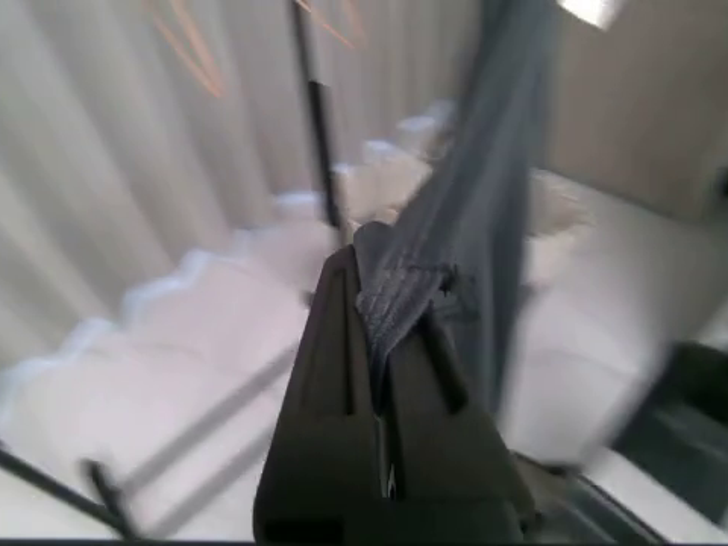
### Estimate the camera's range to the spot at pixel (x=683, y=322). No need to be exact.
1.3m

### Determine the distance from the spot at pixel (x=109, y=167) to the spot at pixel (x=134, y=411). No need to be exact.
0.6m

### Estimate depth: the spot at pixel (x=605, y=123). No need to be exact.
1.5m

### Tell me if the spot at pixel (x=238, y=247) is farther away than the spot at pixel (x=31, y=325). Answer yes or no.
yes

